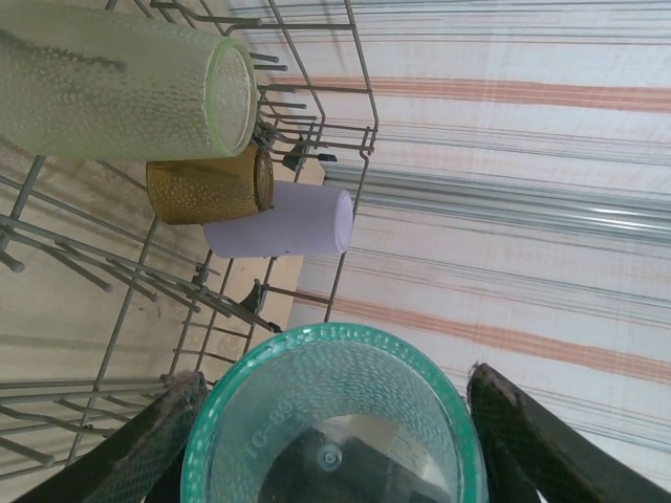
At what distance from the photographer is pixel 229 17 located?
429mm

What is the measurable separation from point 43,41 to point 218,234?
219 mm

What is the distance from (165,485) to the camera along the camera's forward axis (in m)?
0.076

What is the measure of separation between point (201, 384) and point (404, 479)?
4.6 centimetres

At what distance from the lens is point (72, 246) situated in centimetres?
30.5

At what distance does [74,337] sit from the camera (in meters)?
0.327

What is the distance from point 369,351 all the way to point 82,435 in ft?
1.164

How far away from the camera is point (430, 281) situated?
786mm

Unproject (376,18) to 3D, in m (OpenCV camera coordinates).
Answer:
(0.051, -0.256, 0.450)

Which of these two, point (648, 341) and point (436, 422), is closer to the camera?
point (436, 422)

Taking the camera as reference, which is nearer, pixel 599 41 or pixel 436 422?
pixel 436 422

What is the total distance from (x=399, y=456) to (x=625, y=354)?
2.538ft

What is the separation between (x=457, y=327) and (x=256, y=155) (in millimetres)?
574

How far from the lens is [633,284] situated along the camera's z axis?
2.298 ft

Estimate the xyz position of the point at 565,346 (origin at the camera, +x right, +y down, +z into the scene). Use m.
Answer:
(0.406, 0.169, 0.702)

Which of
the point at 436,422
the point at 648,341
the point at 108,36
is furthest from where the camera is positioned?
the point at 648,341

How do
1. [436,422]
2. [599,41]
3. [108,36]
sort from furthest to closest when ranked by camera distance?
[599,41] → [108,36] → [436,422]

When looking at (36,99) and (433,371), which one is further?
(36,99)

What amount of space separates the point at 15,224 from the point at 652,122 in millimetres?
659

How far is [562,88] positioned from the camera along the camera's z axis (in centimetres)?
48.8

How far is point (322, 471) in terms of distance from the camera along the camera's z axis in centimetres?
8.5

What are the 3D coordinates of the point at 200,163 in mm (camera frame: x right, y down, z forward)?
(-94, -61, 292)

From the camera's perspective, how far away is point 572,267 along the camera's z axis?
731 mm
